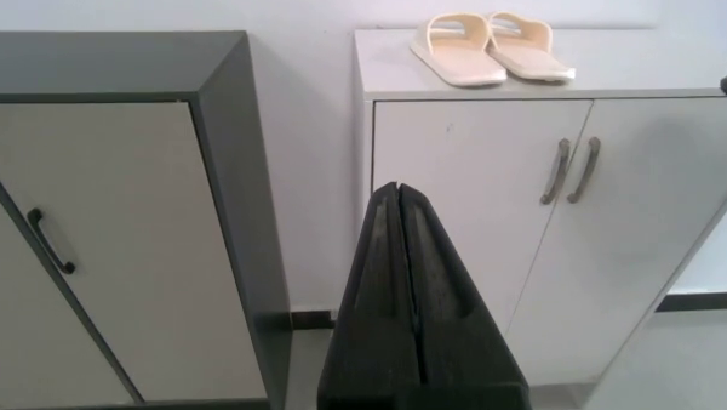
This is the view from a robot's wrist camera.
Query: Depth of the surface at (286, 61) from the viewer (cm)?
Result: 54.3
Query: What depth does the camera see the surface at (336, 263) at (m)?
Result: 0.787
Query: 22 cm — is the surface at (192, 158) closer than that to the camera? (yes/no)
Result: no
